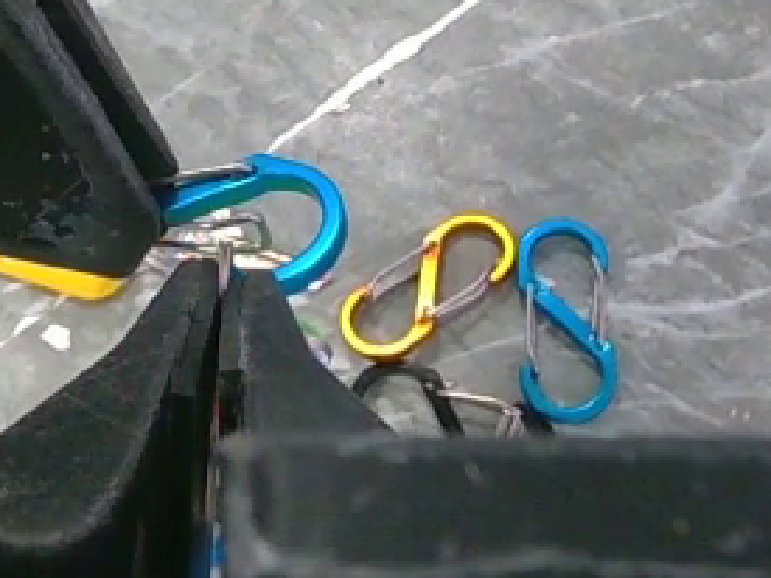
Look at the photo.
(1) Slicing the image top to bottom at a point between the blue carabiner at (545, 301) and the orange carabiner at (421, 265), would the blue carabiner at (545, 301) be in the left or right half?
Solution: right
(2) Filling the blank in 'the orange carabiner at (421, 265) is to the ___ of the blue carabiner at (545, 301)', which word makes it false, right or left?
Solution: right
